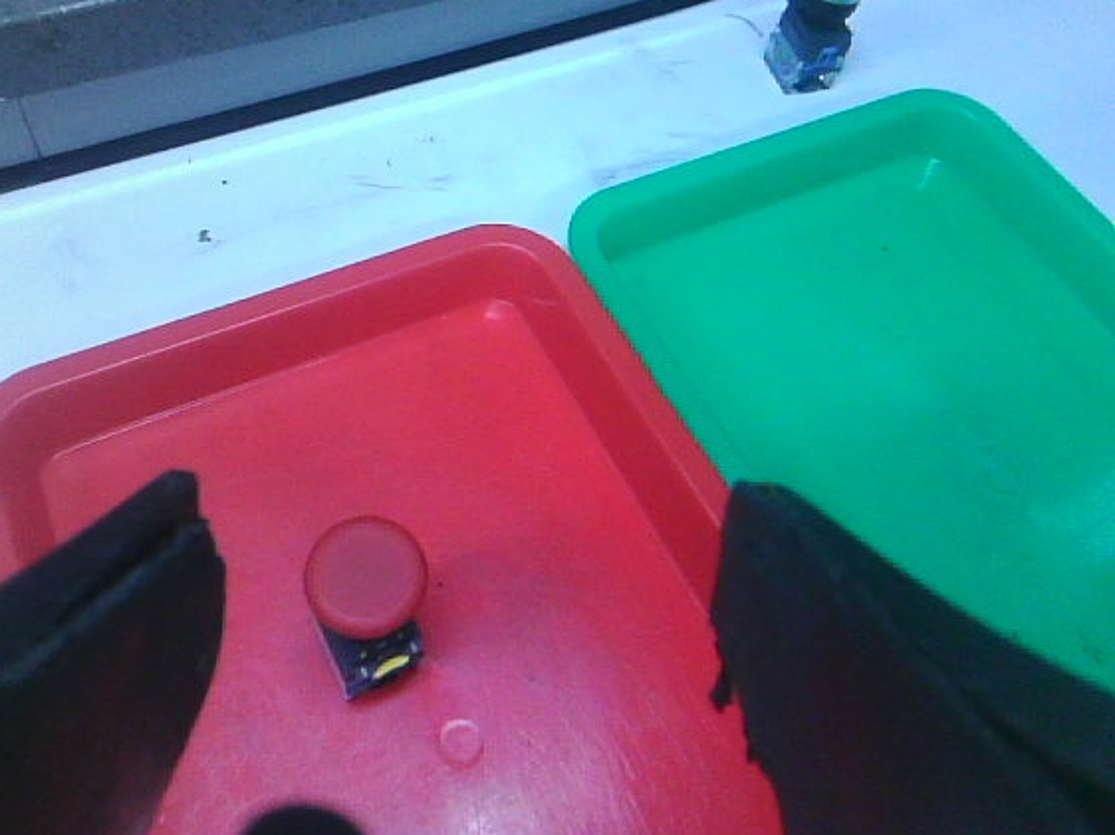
Q: Is the red button too wide to fit between gripper fingers that open to 5 cm? Format: JSON
A: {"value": false}
Q: The red button is fixed in place. Closer to the camera or farther from it: which way does the green tray at pixel (866, 296) have to go to reach it? Format: JSON
A: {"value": "closer"}
Q: To get the red button onto the green tray at pixel (866, 296), is the required image direction down or up? Format: JSON
A: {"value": "up"}
Q: Seen in the photo, is the green tray at pixel (866, 296) positioned left or right of the red button? Format: JSON
A: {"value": "right"}
